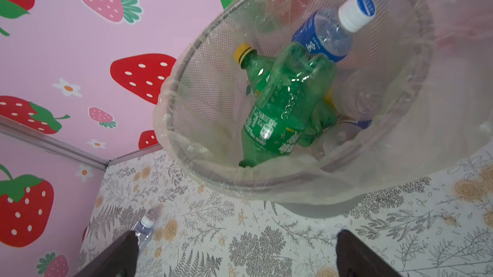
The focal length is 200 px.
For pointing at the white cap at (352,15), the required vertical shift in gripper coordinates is up.
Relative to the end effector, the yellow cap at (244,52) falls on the right.
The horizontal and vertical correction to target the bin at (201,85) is 2.0 inches to the left and 0.1 inches up.
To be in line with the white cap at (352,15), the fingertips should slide 4.7 inches to the right.
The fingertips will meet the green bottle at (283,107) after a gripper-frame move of 1.9 inches to the right, 0.5 inches up and 4.9 inches forward.
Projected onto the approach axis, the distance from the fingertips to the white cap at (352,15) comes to 6.7 inches.
